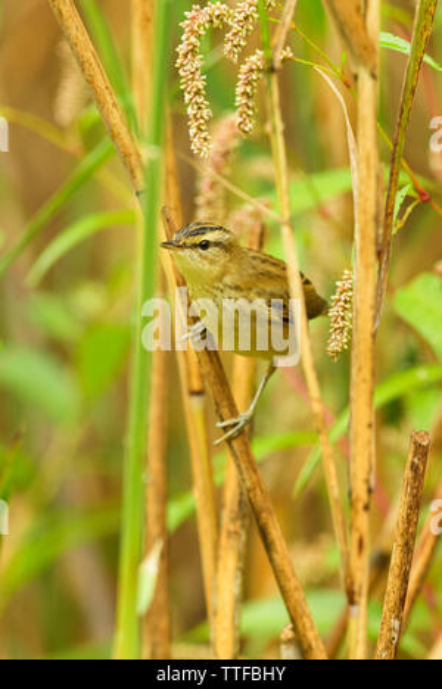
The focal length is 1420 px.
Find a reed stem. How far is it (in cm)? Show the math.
Position in the image: (402, 546)
Edges: (385, 658), (423, 432)
Span in the image = √((423 - 385)² + (658 - 432)²) = 229 px
Physical span ≈ 10.0 cm
Depth = focal length × physical span / span in the image = 1420 × 10.0 / 229 = 62.0 cm
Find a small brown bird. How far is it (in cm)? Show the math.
Position in the image: (237, 296)
Edges: (202, 223), (273, 370)
Span in the image = √((273 - 202)² + (370 - 223)²) = 163 px
Physical span ≈ 8.8 cm
Depth = focal length × physical span / span in the image = 1420 × 8.8 / 163 = 76.7 cm
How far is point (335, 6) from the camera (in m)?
0.573
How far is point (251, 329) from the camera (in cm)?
75.0
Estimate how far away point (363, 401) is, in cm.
60.4
